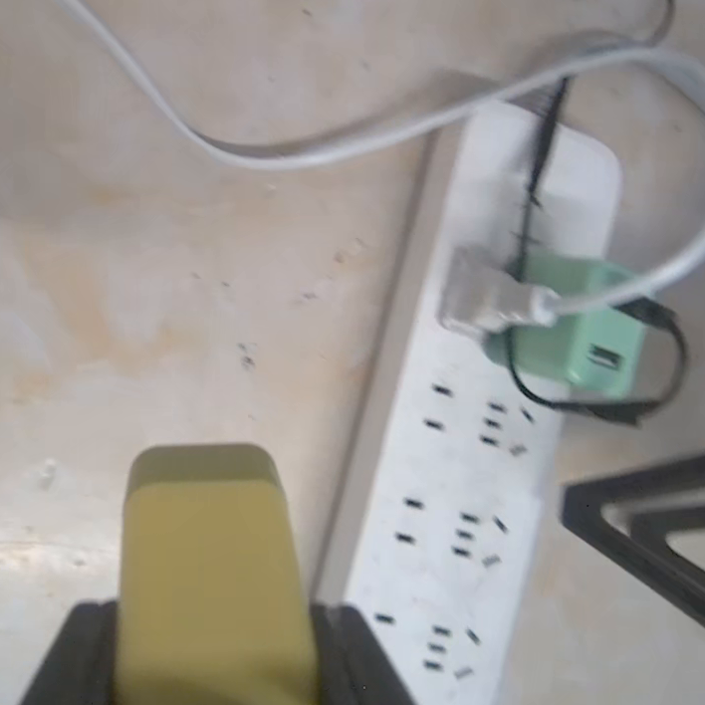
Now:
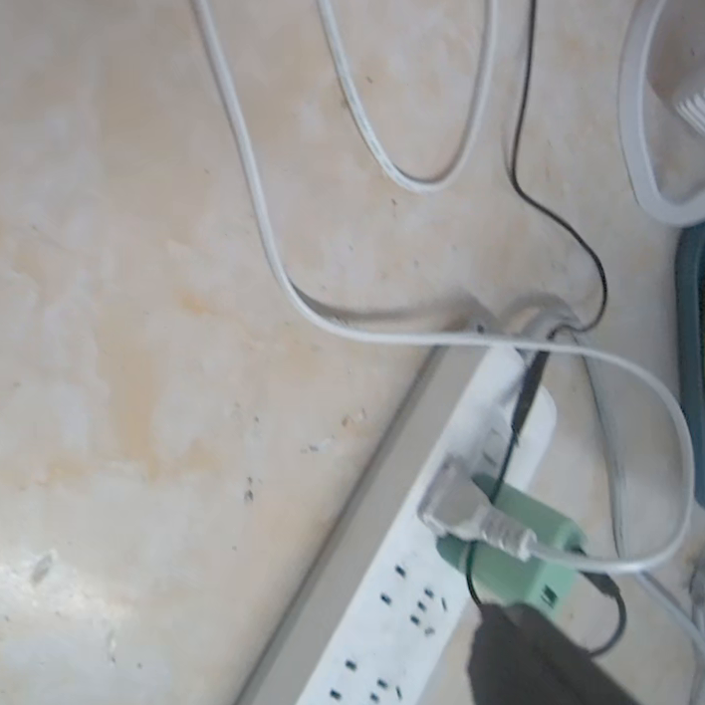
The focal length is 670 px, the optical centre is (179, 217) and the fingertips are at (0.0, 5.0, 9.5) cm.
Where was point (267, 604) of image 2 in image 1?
[319, 468]
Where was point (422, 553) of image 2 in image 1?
[466, 363]
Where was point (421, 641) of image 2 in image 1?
[509, 463]
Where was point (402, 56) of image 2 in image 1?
out of view
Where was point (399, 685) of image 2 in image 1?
[497, 516]
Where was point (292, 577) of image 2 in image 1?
[337, 433]
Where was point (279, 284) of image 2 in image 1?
[191, 143]
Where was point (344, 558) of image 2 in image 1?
[377, 396]
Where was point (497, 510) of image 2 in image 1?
[517, 284]
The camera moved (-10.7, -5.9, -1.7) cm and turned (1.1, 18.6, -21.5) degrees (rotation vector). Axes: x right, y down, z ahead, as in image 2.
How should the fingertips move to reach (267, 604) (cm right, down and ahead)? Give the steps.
In image 1: (319, 468)
Lens distortion: small
With the camera's turn undone = (319, 468) rotated by (-1.1, -18.6, 21.5) degrees = (-2, 478)
Disparity in x = -2 - 267 = -269 px
Pixels from centre = -2 - 179 = -181 px
Depth = (focal length * move right - pixels from centre * move ahead) / disparity = (670 * (-10.7) - (-181) * (-1.7)) / (-269) = (-7169 - 307.7) / (-269) = -7476.7 / (-269) = 27.8 cm
Right of the camera ≈ 3.6 cm
Down from the camera ≈ 15.0 cm
From the fingertips = (right, down, depth) - fingertips = (3.6, 15.0, 27.8) - (0.0, 5.0, 9.5) = (3.6, 10.0, 18.3) cm
Is that point where the fingertips would close? no
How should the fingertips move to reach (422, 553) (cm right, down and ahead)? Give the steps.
In image 1: (466, 363)
Lens distortion: small
With the camera's turn undone = (466, 363) rotated by (-1.1, -18.6, 21.5) degrees = (169, 417)
Disparity in x = 169 - 422 = -253 px
Pixels from centre = 169 - 179 = -10 px
Depth = (focal length * move right - pixels from centre * move ahead) / disparity = (670 * (-10.7) - (-10) * (-1.7)) / (-253) = (-7169 - 17) / (-253) = -7186 / (-253) = 28.4 cm
Right of the camera ≈ 10.3 cm
Down from the camera ≈ 13.3 cm
From the fingertips = (right, down, depth) - fingertips = (10.3, 13.3, 28.4) - (0.0, 5.0, 9.5) = (10.3, 8.3, 18.9) cm
Is that point where the fingertips would close? no
